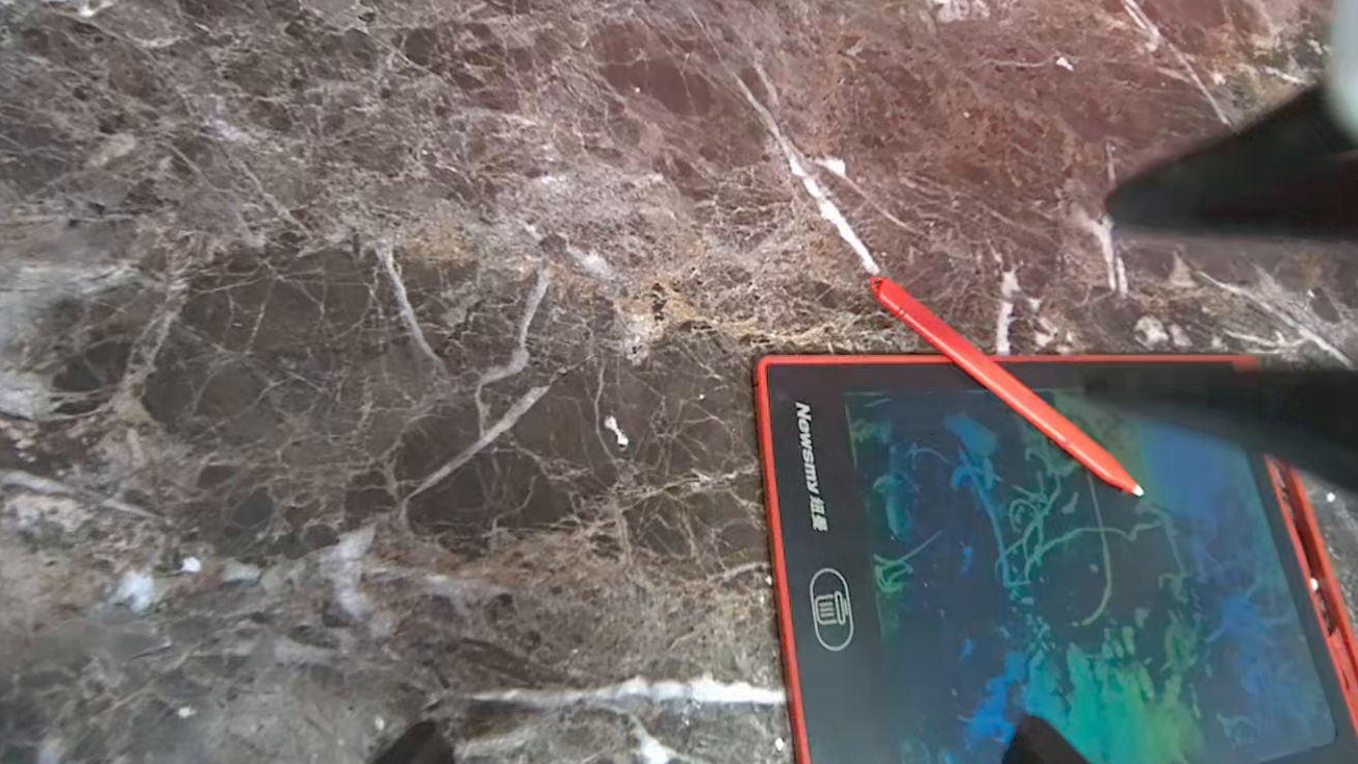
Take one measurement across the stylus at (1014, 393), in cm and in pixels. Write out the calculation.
Physical span ≈ 11.7 cm
Edges: (872, 281), (1141, 494)
Apparent span = √((1141 − 872)² + (494 − 281)²) = 343 px
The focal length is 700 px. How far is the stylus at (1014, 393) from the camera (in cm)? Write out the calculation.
Depth = focal length × physical span / apparent span = 700 × 11.7 / 343 = 23.9 cm
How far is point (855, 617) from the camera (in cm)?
20.0
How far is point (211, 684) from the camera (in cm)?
15.4
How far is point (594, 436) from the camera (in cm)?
19.7
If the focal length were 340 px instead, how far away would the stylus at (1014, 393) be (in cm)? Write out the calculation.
Depth = focal length × physical span / apparent span = 340 × 11.7 / 343 = 11.6 cm
